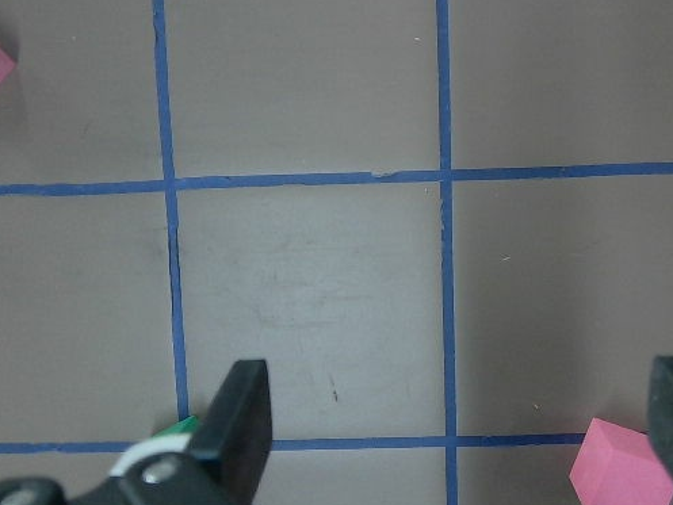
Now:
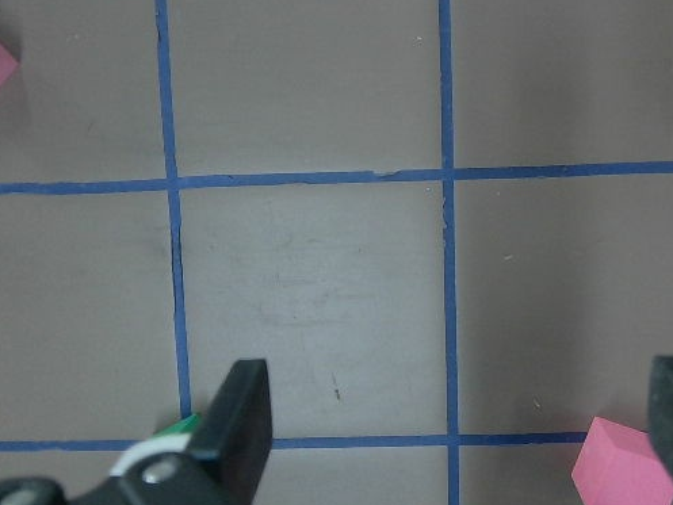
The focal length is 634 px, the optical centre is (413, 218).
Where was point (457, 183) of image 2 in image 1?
[455, 184]
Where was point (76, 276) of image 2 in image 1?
[73, 278]
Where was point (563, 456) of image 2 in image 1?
[562, 457]
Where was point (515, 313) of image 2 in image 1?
[513, 314]
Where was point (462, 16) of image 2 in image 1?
[460, 17]
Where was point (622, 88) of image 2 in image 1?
[620, 89]
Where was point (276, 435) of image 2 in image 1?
[276, 436]
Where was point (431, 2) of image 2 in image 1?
[429, 3]
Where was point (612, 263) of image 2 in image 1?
[610, 264]
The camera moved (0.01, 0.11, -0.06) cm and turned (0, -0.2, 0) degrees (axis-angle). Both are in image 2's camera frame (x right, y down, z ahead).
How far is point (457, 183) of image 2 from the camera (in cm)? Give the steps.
In image 1: (455, 184)
Lens distortion: small
Without the rotation = (455, 184) rotated by (0, 0.2, 0) degrees = (457, 184)
Parallax in y = 184 - 183 = 1 px, too small to triangulate
Estimated depth ~ 54.1 cm
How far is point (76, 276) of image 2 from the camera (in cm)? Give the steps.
In image 1: (73, 278)
Lens distortion: small
Without the rotation = (73, 278) rotated by (0, 0.2, 0) degrees = (76, 278)
Parallax in y = 278 - 276 = 2 px, too small to triangulate
Estimated depth ~ 55.4 cm
